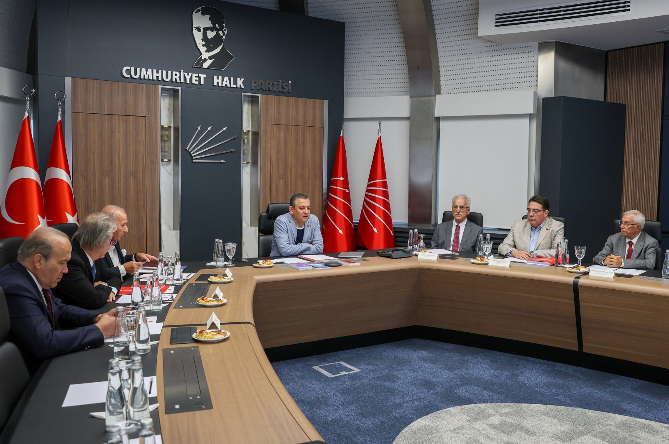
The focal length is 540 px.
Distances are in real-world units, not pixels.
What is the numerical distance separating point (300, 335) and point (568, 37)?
4.32 m

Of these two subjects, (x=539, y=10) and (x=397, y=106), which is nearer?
(x=539, y=10)

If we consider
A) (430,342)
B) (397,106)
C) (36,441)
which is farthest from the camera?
(397,106)

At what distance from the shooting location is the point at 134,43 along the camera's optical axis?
550cm

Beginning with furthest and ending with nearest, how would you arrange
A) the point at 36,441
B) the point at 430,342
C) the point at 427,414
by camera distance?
1. the point at 430,342
2. the point at 427,414
3. the point at 36,441

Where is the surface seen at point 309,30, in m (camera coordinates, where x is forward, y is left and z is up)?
(6.40, 0.30, 2.27)

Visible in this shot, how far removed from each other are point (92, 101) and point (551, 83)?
16.0 feet

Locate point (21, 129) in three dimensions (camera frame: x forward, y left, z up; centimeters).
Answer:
(503, 292, 86)

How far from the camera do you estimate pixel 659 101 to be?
6.11m

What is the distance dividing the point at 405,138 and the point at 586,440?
4.67 metres

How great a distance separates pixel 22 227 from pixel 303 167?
3.01 meters

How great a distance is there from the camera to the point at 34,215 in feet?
16.1

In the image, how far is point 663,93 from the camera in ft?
19.9

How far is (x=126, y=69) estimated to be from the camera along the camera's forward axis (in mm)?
5480

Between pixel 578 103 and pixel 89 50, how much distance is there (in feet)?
17.0

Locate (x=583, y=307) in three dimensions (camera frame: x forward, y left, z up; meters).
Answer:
(3.78, -1.75, -0.60)

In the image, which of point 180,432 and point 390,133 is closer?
point 180,432

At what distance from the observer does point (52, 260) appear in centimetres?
225

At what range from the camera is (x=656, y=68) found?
6.05 meters

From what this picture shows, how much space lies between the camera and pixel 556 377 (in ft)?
12.5

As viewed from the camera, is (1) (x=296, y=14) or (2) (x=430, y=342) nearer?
(2) (x=430, y=342)

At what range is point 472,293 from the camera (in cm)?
433

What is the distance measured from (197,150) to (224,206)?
2.26ft
